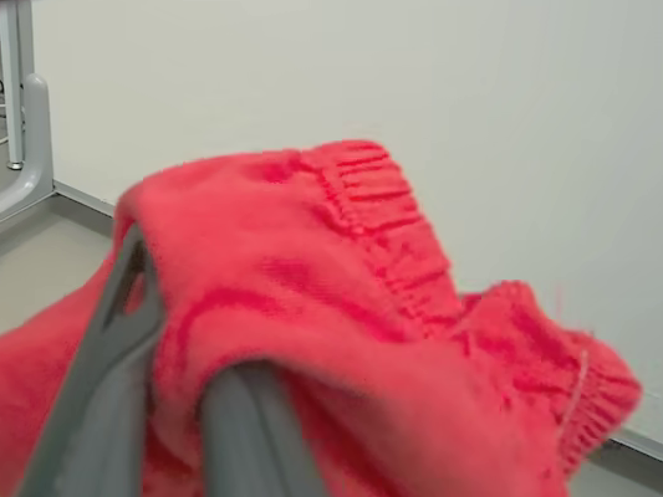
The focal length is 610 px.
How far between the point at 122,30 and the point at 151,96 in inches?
3.47

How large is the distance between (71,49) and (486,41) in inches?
19.97

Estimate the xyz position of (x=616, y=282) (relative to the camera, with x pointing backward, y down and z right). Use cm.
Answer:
(-64.3, 3.0, 25.7)

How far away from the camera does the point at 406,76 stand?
614 millimetres

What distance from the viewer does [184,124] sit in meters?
0.734

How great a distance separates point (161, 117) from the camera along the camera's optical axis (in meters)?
0.741

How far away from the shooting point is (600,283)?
650 millimetres

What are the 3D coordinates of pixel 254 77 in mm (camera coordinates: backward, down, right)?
(-668, -190, -85)

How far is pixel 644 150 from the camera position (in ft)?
1.893

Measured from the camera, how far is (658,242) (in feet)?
2.007

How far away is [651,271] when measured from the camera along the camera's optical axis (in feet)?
2.059

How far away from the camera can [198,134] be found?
2.402ft

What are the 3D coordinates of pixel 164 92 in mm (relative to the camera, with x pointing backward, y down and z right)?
(-719, -192, -203)

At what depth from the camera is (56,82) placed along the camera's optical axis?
0.776m

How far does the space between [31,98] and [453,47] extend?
0.571m
